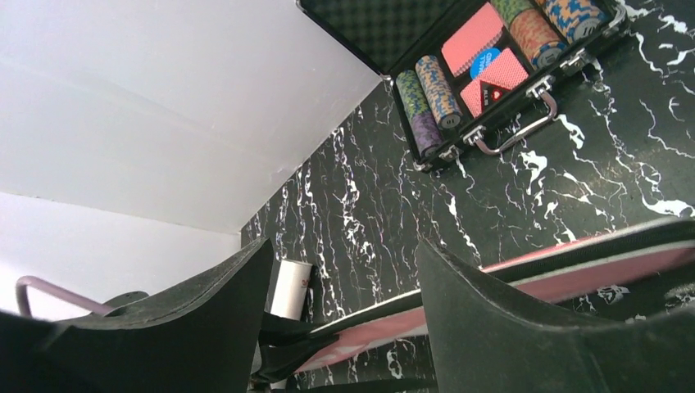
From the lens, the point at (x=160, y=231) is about 102.0 cm away.
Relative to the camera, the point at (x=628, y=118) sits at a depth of 36.8 cm.
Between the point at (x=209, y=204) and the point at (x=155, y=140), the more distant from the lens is the point at (x=209, y=204).
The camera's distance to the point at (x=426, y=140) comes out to 52.5 cm.
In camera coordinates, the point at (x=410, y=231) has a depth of 56.9 cm.
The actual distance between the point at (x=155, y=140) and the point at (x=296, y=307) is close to 49.0 cm.
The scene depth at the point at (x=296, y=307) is 71.2 cm.
